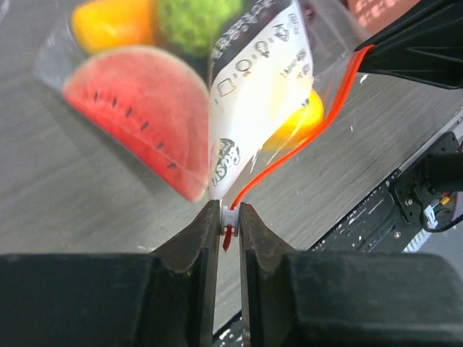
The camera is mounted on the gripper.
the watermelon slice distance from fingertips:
0.11 metres
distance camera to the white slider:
0.14 metres
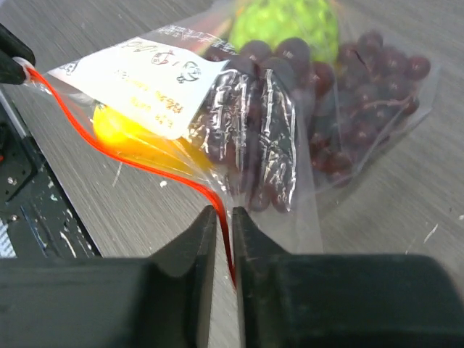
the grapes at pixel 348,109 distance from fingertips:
0.16 metres
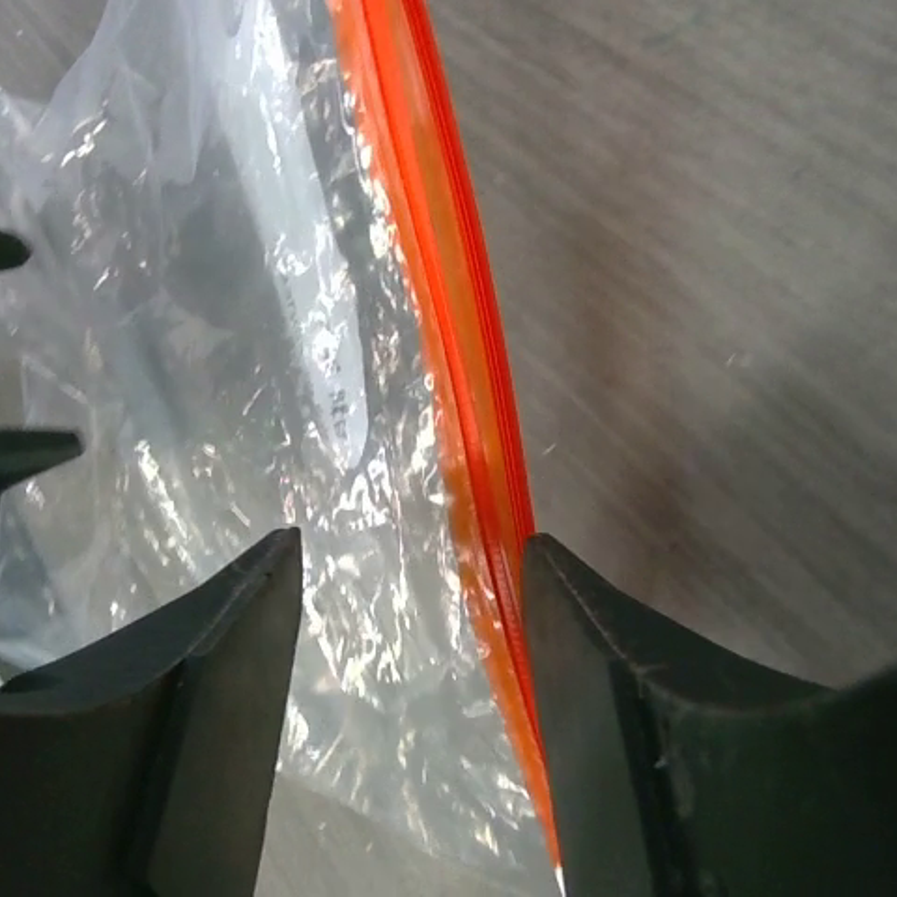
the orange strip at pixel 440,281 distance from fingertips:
0.05 metres
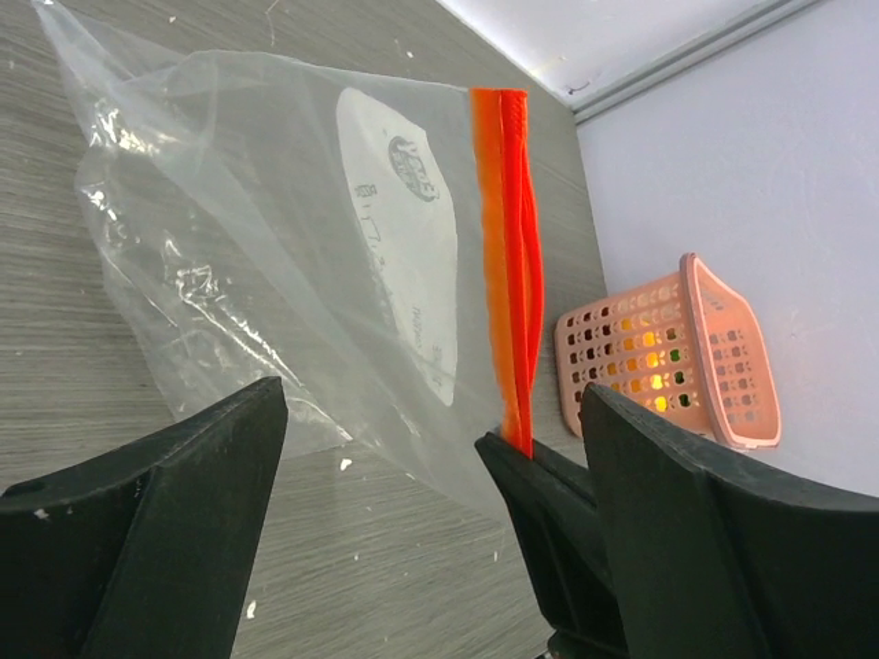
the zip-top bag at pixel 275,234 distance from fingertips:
0.28 metres
